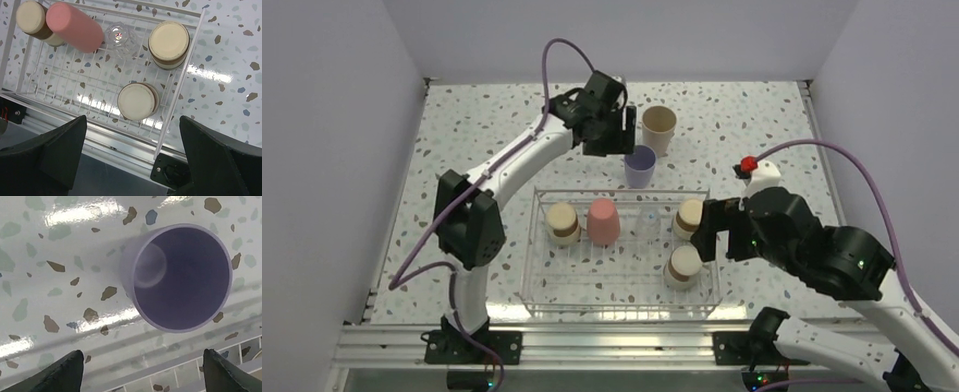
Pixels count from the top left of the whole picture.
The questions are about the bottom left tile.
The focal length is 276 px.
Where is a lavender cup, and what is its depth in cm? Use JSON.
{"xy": [177, 277], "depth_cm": 27.2}
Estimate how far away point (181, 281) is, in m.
0.26
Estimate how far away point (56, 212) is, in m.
0.25
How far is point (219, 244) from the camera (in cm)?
19.5
